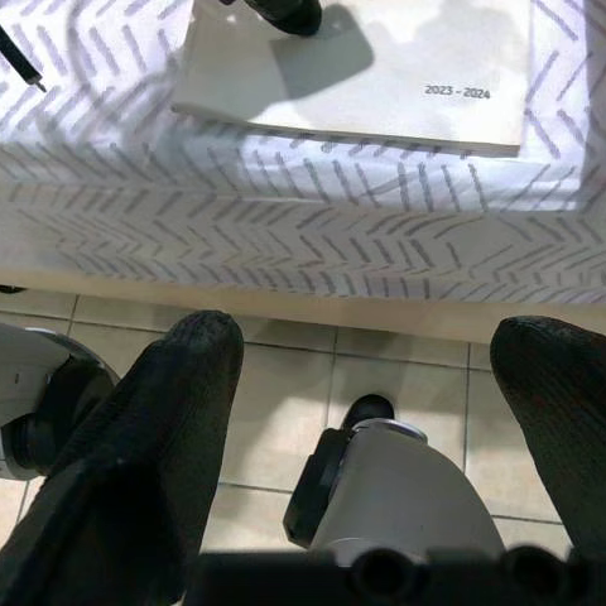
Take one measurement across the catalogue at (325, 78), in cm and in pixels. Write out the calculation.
Real span ≈ 19.6 cm
Edges: (178, 78), (529, 78)
Span in the image = 529 - 178 = 351 px
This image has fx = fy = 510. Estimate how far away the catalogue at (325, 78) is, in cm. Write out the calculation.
Depth = focal length * real span / span in the image = 510 * 19.6 / 351 = 28.5 cm
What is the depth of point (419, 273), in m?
0.422
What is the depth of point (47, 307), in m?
0.732
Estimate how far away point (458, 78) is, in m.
0.280
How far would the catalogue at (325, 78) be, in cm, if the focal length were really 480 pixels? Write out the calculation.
Depth = focal length * real span / span in the image = 480 * 19.6 / 351 = 26.8 cm
